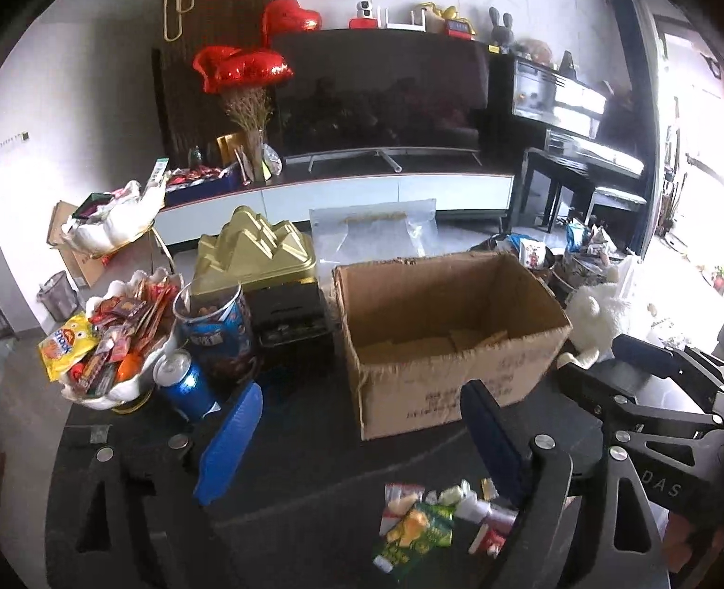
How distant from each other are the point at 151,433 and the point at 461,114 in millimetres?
1848

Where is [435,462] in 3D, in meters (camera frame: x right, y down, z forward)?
(0.085, 0.194, 0.287)

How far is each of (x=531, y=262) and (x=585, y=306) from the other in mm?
147

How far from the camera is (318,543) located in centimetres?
21.5

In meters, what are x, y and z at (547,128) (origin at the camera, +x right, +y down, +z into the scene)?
(0.898, -0.818, 1.018)

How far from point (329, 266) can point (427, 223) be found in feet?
0.577

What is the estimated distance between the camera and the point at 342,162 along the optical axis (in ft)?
4.653

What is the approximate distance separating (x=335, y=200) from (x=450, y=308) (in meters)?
1.050

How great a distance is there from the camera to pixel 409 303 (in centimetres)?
37.5

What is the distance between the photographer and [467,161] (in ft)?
4.762

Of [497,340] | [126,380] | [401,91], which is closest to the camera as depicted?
[126,380]

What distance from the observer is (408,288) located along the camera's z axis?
1.180 ft

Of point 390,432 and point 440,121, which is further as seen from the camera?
point 440,121

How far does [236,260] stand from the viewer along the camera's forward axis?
0.400 metres

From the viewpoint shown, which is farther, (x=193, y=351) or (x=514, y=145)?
(x=514, y=145)

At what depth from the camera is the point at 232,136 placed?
4.060 ft

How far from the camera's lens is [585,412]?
30.4cm

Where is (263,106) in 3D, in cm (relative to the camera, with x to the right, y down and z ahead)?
(-48.8, -94.2, 115.7)

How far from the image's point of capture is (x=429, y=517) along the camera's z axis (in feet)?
0.733

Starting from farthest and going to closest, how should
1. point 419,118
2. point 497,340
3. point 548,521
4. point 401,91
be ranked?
1. point 419,118
2. point 401,91
3. point 497,340
4. point 548,521

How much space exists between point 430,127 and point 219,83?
1120 millimetres

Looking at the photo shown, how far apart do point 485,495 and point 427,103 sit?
5.499 feet

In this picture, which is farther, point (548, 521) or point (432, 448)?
point (432, 448)
